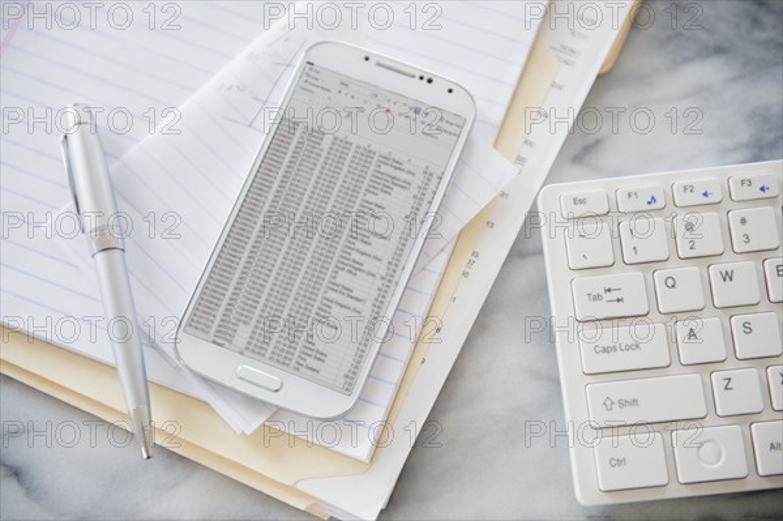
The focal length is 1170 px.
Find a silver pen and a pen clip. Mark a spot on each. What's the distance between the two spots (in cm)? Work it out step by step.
Silver pen: pixel (108, 263), depth ≈ 41.8 cm
Pen clip: pixel (71, 178), depth ≈ 42.8 cm
Difference across the image ≈ 3.5 cm
Depth difference = 42.8 − 41.8 = 1.0 cm
Total distance = √(difference across the image² + depth difference²) = √(3.5² + 1.0²) = 3.6 cm
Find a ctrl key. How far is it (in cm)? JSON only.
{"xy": [630, 461], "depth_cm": 39.1}
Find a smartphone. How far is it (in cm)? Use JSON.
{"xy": [325, 230], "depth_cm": 42.3}
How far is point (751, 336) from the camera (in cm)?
39.5
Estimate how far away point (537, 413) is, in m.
0.427
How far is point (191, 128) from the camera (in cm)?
44.1
